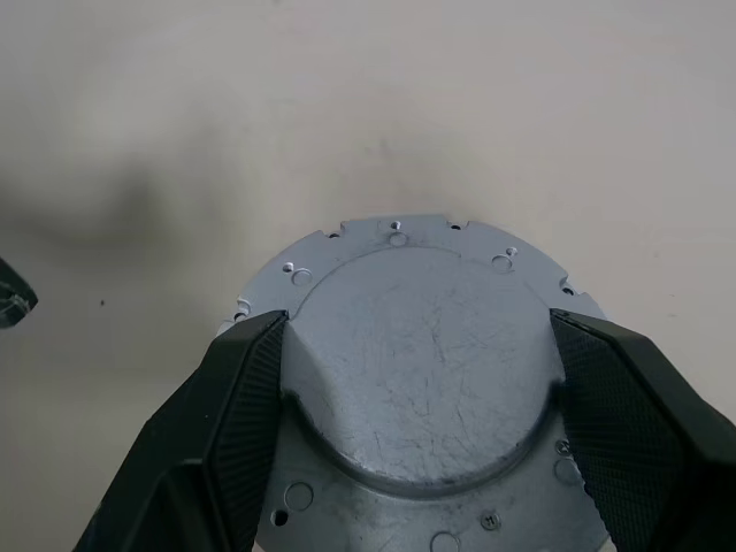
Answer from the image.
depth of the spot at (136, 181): 6.3 inches.
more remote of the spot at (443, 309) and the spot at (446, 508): The spot at (443, 309).
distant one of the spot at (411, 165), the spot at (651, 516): The spot at (411, 165).
